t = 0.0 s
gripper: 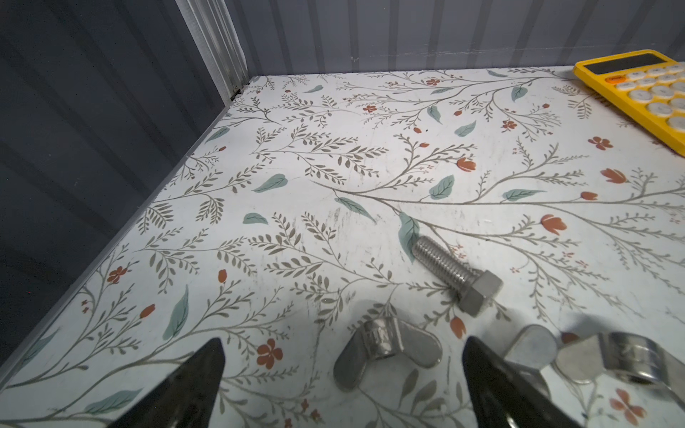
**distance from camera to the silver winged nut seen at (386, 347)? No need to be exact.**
12 cm

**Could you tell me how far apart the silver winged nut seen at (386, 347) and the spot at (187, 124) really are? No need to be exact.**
38 cm

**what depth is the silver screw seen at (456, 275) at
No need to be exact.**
14 cm

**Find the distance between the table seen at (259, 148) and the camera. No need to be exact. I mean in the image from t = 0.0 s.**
26 cm

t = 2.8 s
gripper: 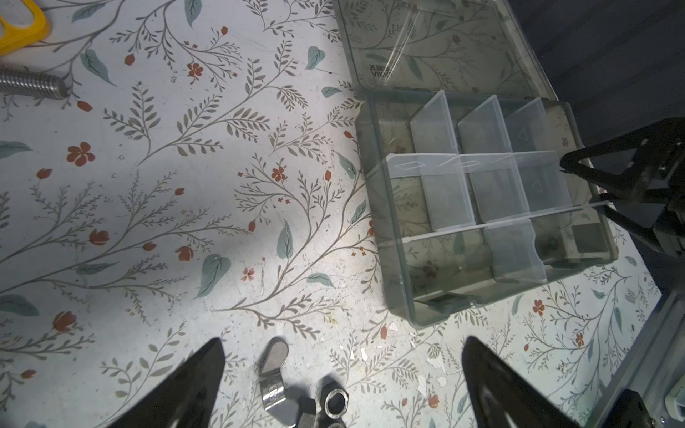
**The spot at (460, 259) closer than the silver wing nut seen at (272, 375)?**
No

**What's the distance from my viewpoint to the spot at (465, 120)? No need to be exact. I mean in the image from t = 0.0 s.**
25 cm

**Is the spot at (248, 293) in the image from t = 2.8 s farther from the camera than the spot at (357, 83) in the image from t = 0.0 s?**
No

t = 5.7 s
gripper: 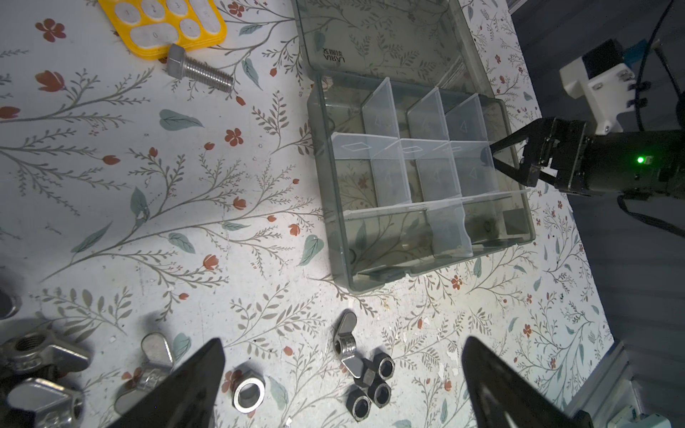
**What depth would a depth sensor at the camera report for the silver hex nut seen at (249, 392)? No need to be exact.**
20 cm

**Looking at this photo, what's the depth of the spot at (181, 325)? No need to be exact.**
19 cm

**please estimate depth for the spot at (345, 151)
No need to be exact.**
25 cm

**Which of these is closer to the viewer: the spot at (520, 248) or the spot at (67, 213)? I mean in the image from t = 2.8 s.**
The spot at (67, 213)

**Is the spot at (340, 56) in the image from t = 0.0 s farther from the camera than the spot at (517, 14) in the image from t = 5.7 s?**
No

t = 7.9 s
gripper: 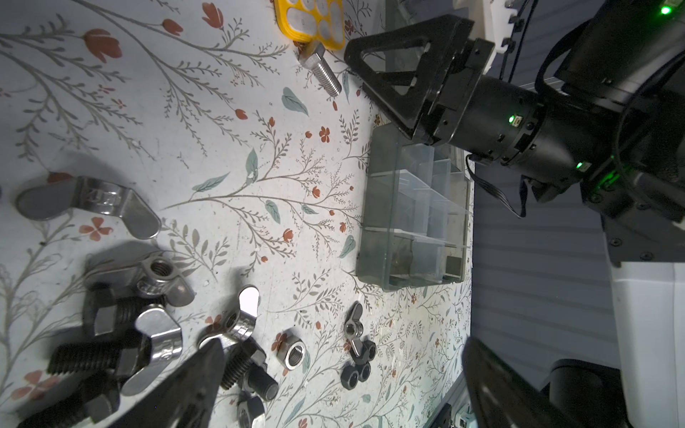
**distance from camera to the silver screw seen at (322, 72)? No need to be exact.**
24 cm

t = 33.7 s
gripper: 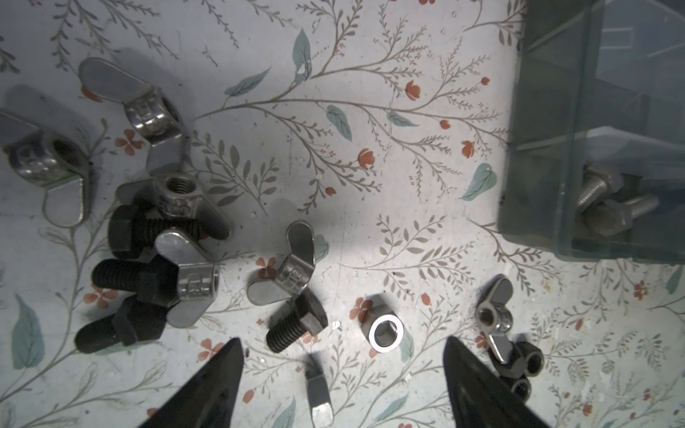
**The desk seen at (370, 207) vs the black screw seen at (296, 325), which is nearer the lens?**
The black screw

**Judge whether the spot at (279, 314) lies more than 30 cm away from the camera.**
No

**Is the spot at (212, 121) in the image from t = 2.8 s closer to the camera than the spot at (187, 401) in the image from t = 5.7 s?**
No

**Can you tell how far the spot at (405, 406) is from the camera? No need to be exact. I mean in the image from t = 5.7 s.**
26 cm

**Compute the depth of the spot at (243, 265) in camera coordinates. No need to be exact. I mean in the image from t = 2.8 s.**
20 cm

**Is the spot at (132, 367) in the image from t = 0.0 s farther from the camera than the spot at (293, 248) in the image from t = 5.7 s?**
No

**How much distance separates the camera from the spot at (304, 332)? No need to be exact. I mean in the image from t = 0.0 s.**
14 cm

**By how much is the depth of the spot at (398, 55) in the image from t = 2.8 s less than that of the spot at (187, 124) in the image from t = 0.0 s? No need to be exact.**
5 cm

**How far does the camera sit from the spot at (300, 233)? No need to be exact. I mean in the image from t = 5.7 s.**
24 cm

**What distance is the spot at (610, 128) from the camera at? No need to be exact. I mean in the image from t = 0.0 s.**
22 cm

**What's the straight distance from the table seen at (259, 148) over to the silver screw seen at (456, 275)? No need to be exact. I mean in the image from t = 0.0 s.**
22 cm

